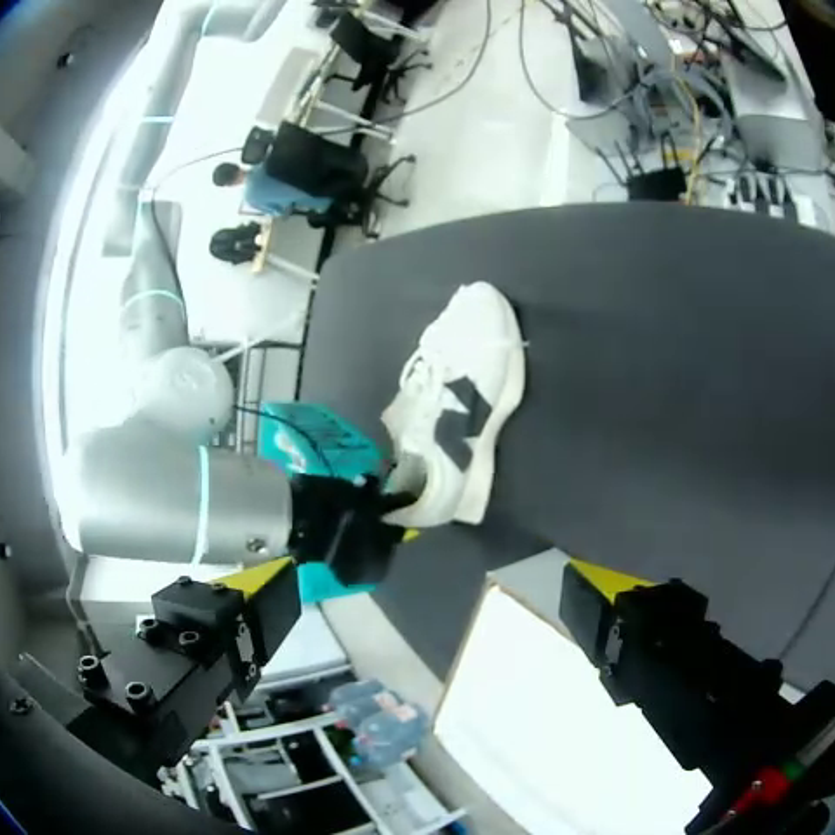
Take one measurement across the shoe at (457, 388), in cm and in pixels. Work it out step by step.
Actual size ≈ 28.0 cm
Edges: (413, 526), (491, 286)
Size in the image = √((491 - 413)² + (526 - 286)²) = 252 px
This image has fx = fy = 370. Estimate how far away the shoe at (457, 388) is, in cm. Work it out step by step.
Depth = focal length × actual size / size in the image = 370 × 28.0 / 252 = 41.1 cm
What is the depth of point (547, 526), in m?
0.37
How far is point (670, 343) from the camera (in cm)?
26.4
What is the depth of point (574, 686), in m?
0.22
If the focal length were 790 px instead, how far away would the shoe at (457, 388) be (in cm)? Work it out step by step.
Depth = focal length × actual size / size in the image = 790 × 28.0 / 252 = 87.8 cm
